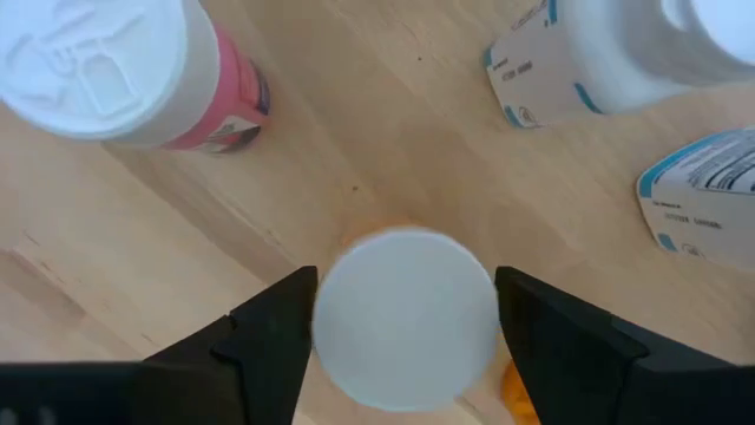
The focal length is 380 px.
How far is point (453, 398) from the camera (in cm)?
9.4
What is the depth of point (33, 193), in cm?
28.7
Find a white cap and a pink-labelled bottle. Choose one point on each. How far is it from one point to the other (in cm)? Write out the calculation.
White cap: at (405, 309), depth ≈ 9.1 cm
Pink-labelled bottle: at (112, 59), depth ≈ 6.9 cm
Offset across the image ≈ 7.5 cm
Depth offset = 9.1 - 6.9 = 2.2 cm
Total distance = sqrt(offset across the image^2 + depth offset^2) = sqrt(7.5^2 + 2.2^2) = 7.8 cm
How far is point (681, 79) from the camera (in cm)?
8.5
